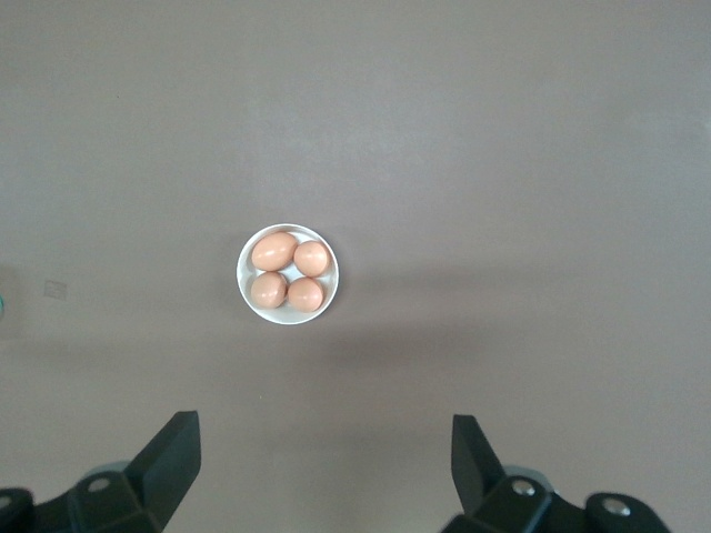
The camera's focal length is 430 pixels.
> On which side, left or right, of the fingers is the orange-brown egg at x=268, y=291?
left
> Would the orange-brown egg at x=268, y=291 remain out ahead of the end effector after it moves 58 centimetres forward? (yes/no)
No.
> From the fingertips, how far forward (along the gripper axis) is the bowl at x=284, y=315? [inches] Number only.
13.7
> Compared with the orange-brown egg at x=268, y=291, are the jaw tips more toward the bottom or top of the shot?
Bottom.
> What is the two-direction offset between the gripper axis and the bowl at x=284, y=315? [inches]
left: 2.9, down: 1.5
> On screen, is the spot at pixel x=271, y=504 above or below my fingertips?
Below.
